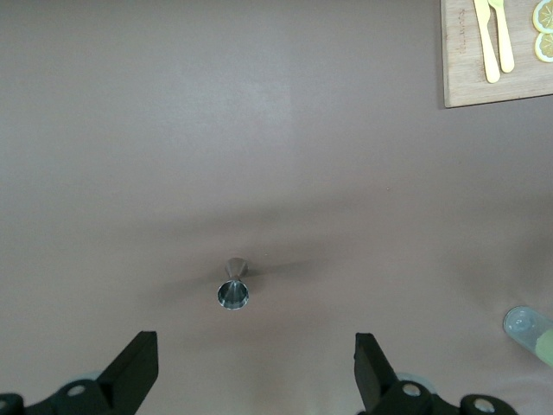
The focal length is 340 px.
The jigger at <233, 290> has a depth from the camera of 21.0 in.
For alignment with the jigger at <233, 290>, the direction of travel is left.
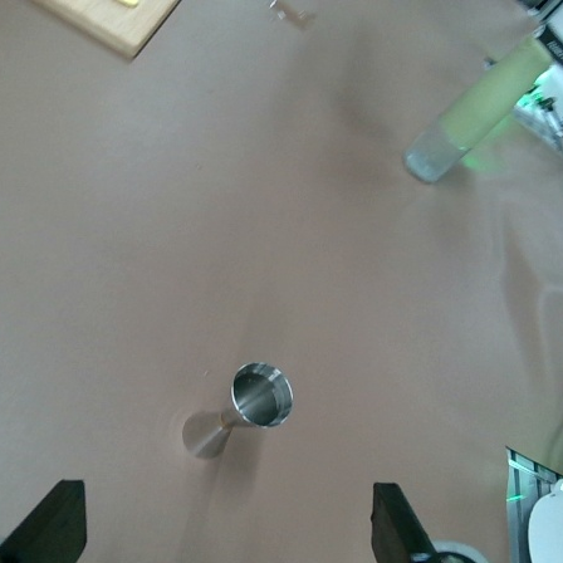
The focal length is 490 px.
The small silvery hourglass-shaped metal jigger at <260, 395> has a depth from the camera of 14.4 in.
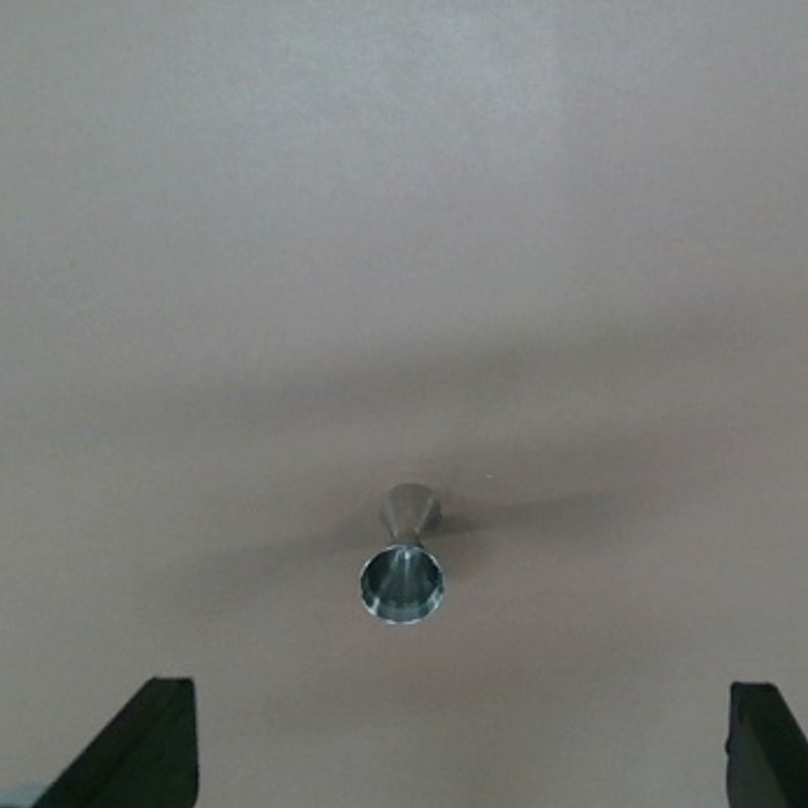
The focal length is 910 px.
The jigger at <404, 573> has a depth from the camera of 20.9 in.
